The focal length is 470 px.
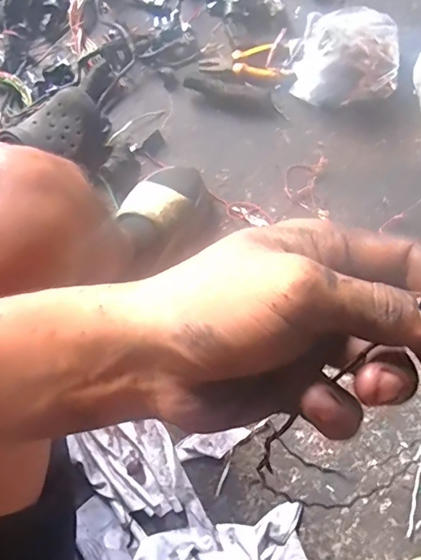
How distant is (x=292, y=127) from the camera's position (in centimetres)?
77.4

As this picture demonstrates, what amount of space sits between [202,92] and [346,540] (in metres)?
0.727

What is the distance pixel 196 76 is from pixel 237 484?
66.1cm

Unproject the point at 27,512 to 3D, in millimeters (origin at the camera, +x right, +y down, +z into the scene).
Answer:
(-148, 187, 384)

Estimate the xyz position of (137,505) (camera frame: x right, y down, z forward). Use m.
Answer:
(-0.104, 0.318, 0.677)

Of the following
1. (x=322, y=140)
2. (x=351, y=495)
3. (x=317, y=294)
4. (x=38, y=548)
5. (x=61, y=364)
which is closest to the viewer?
(x=317, y=294)

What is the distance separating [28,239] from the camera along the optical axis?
25.9 centimetres

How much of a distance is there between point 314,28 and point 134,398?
2.521 feet

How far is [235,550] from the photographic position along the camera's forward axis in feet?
2.157

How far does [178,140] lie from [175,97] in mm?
80

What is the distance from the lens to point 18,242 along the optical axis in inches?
10.09

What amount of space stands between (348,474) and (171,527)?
0.866 feet

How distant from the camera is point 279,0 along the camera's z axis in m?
0.804

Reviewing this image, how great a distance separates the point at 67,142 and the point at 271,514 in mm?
643

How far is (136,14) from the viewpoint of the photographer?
835 millimetres

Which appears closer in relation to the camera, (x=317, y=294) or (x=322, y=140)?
(x=317, y=294)

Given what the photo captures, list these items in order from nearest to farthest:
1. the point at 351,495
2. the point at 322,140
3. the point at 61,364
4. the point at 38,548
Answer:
the point at 61,364 → the point at 38,548 → the point at 351,495 → the point at 322,140

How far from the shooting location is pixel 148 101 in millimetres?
801

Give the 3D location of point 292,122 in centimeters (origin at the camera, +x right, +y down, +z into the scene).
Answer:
(13.9, -26.7, 77.5)

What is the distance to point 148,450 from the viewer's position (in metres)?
0.698

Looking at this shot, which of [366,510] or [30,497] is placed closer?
[30,497]

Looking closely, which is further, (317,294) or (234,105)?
(234,105)

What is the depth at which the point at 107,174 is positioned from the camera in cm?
76.1
